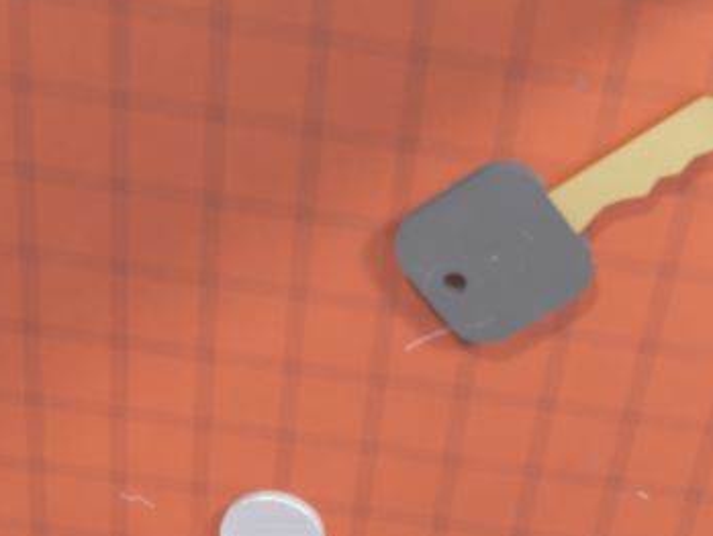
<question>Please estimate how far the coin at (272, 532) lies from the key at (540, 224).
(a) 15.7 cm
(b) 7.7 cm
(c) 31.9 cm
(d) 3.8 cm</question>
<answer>(b) 7.7 cm</answer>
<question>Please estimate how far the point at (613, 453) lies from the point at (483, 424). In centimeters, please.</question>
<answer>2.3 cm</answer>
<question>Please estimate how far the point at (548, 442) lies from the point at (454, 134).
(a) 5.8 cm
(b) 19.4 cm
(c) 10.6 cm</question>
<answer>(a) 5.8 cm</answer>
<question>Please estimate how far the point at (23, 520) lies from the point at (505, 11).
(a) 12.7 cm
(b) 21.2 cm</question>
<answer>(a) 12.7 cm</answer>
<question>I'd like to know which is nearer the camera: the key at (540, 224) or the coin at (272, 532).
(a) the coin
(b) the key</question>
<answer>(b) the key</answer>
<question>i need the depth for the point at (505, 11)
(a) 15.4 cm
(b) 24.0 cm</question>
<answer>(a) 15.4 cm</answer>
